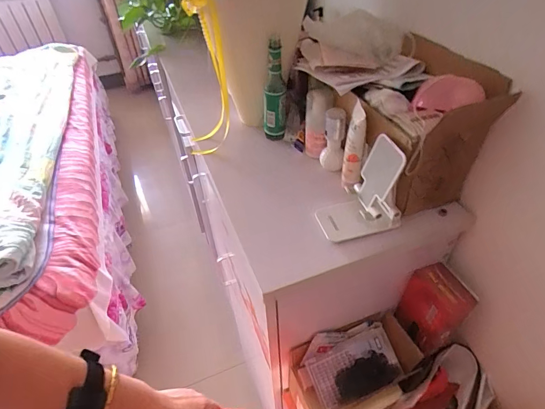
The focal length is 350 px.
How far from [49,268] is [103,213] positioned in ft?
1.254

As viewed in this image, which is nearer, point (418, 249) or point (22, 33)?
point (418, 249)

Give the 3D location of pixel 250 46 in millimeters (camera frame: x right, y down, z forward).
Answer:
(-52, -371, 836)

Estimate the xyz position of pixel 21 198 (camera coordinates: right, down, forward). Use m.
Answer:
(-0.762, -0.019, 1.077)

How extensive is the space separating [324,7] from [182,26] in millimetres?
688

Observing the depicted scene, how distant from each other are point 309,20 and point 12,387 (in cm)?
69.2

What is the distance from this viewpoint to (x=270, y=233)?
0.819m

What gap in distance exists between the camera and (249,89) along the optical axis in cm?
99.4

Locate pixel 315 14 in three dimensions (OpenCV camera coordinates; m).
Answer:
(0.089, -0.395, 0.739)

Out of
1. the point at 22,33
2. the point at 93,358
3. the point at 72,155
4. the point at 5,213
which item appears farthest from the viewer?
the point at 22,33

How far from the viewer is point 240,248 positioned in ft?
2.411

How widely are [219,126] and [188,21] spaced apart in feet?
2.300

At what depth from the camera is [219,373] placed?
1.269 metres

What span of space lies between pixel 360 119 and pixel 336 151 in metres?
0.107

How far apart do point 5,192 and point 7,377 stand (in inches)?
38.46

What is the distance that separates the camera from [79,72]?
1898 millimetres

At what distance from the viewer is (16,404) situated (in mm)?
329

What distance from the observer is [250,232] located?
85.6 centimetres

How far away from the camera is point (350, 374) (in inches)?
21.84

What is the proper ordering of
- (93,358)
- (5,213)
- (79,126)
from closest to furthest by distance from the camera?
(93,358), (5,213), (79,126)

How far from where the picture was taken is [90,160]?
4.524ft

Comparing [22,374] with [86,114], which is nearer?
[22,374]

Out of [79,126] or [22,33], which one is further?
[22,33]
